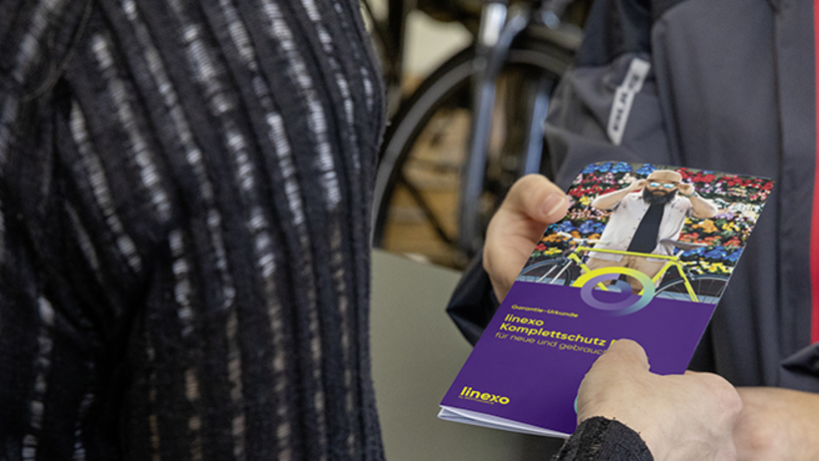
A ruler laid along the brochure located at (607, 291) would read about 8.8 inches.
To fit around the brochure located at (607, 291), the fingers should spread 4.5 inches.
